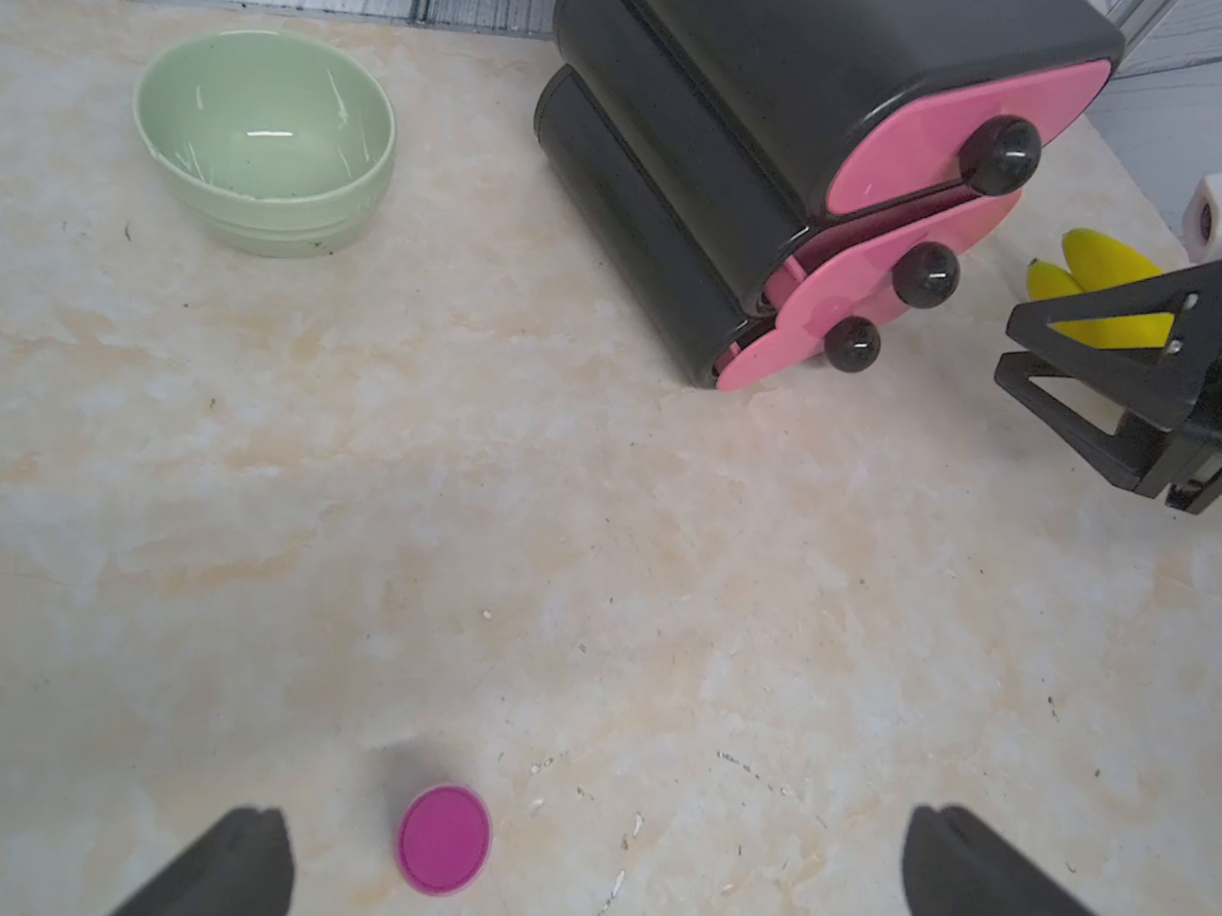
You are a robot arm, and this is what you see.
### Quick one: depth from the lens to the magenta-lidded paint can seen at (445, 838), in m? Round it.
0.23 meters

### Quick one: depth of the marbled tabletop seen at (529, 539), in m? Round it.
0.31 meters

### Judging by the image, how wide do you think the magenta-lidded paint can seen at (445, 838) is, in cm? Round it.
3 centimeters

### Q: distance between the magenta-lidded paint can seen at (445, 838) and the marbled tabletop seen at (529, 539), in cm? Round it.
12 centimeters

